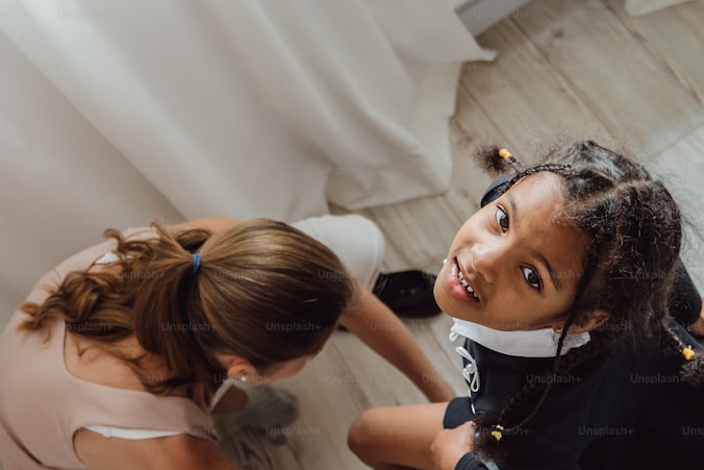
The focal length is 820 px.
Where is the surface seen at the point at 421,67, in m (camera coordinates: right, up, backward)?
(0.15, 0.35, -1.74)

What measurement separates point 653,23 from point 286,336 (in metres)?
1.22

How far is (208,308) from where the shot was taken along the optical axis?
0.97m

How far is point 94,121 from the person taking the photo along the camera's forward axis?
4.25 ft

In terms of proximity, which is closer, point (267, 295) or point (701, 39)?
point (267, 295)

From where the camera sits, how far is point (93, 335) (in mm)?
1098

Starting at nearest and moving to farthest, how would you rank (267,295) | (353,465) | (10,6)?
(267,295)
(10,6)
(353,465)

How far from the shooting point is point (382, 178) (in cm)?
171

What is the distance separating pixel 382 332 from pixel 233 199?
0.41 meters

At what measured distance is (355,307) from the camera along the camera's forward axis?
4.17 feet

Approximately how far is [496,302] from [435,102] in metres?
0.93

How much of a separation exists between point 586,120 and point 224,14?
0.80m

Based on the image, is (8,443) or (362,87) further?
(362,87)

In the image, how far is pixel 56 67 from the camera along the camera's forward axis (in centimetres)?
121

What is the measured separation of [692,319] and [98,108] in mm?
923

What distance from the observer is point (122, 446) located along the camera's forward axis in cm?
107

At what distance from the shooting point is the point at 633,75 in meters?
1.72

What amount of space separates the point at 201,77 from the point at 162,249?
0.48 meters

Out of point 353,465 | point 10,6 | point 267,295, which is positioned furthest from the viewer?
point 353,465

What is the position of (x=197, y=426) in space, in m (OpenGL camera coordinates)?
(-0.21, -0.26, -1.11)

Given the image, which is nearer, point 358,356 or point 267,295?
point 267,295

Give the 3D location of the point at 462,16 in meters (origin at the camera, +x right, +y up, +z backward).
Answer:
(0.24, 0.47, -1.76)

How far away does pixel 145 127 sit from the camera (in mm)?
1312
